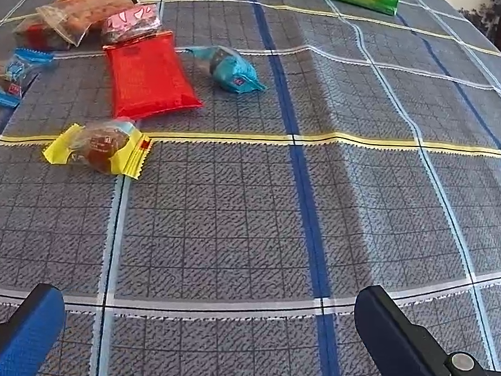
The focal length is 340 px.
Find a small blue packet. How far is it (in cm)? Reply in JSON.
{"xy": [233, 74], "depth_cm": 21.8}
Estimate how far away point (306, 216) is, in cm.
18.7
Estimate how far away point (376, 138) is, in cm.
22.6
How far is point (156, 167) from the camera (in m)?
0.20
